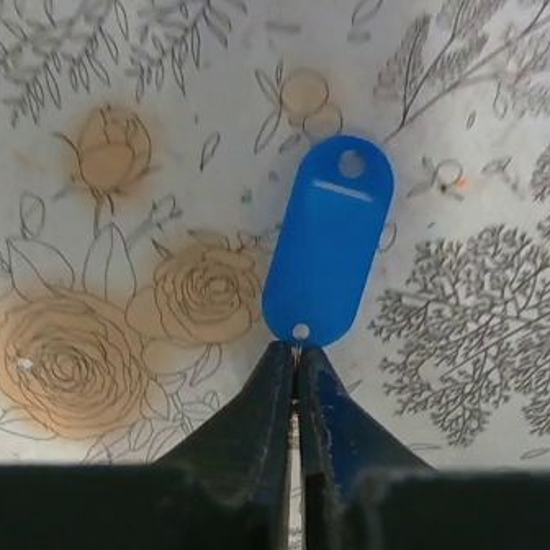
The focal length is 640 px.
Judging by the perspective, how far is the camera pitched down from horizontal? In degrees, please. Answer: around 69 deg
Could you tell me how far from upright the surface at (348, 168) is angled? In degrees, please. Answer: around 76 deg
